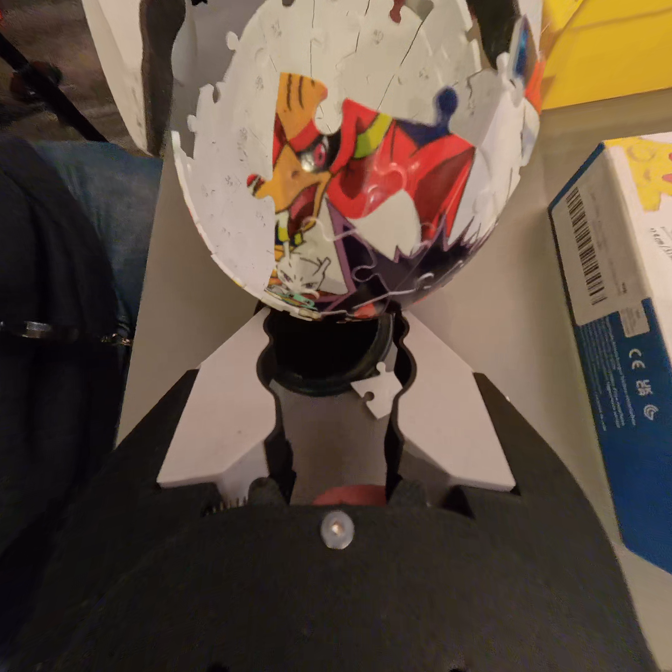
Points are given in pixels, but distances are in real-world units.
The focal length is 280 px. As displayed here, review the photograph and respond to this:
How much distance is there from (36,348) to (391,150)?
22.8 cm

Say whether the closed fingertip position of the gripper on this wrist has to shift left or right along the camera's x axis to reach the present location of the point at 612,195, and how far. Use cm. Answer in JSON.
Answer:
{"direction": "right", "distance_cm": 13.1}

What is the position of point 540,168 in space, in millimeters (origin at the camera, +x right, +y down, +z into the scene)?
(138, -113, 191)

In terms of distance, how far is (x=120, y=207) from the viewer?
0.26m

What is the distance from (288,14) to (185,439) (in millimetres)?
156

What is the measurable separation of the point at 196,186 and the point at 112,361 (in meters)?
0.19

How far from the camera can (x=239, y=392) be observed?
0.270 feet

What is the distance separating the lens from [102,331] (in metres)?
0.22

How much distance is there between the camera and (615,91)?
0.19 m

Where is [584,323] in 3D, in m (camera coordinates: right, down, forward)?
(0.135, -0.007, 0.153)

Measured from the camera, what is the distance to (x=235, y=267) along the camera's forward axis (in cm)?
9.3

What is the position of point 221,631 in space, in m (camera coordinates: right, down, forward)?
(-0.016, 0.041, 0.039)

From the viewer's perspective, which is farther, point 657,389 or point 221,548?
point 657,389

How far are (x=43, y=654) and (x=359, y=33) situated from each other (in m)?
0.14

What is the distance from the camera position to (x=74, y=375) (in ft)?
0.62

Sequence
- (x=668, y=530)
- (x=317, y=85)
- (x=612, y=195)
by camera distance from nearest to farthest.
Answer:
(x=317, y=85) < (x=668, y=530) < (x=612, y=195)

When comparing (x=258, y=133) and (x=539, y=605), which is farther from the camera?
(x=258, y=133)

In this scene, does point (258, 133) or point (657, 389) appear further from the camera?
point (657, 389)

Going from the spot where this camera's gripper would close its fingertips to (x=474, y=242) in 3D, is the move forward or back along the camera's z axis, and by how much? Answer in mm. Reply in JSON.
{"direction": "back", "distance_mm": 71}

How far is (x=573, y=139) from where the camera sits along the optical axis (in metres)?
0.19

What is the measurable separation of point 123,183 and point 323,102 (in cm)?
29.2

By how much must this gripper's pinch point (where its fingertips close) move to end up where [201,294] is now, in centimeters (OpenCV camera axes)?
(-9.5, -1.4, 4.5)

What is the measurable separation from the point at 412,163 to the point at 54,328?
0.763 feet

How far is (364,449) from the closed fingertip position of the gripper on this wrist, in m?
0.08

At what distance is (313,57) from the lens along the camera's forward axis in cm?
6.8

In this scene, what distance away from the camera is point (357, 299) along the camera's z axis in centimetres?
8.7

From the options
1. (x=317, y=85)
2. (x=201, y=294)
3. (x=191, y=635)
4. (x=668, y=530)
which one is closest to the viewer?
(x=191, y=635)
